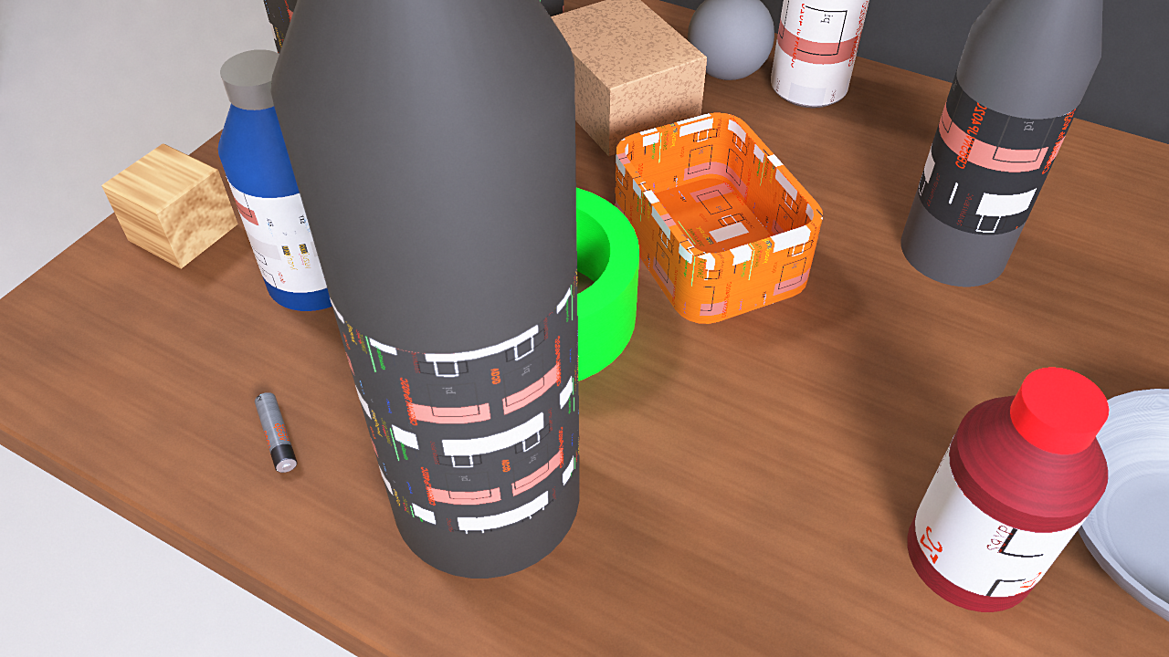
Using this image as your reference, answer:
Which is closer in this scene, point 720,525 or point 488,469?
point 488,469

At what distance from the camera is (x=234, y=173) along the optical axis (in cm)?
46.8

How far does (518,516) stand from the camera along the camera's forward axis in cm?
39.7

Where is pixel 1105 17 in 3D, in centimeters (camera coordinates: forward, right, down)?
(73.8, 39.7, -23.7)

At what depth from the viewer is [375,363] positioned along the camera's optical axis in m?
0.327

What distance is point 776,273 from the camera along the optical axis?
1.703 ft

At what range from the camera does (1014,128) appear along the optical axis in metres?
0.465

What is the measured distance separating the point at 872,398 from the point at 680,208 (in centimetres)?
16.7

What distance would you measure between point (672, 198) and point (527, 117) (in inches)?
13.30

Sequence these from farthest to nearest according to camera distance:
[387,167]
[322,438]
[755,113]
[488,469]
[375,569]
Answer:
[755,113]
[322,438]
[375,569]
[488,469]
[387,167]

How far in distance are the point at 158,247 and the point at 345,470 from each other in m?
0.192

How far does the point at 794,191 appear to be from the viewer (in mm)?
529

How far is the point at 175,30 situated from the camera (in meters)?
2.145

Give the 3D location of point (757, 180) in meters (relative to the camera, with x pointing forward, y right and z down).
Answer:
(0.564, 0.101, -0.087)

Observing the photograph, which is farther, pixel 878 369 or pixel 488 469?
pixel 878 369

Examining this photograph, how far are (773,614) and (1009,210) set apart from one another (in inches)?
9.74

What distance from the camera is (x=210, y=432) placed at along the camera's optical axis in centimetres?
48.1

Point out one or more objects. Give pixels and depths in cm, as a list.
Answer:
- box [630, 70]: 59.7 cm
- tray [716, 215]: 58.1 cm
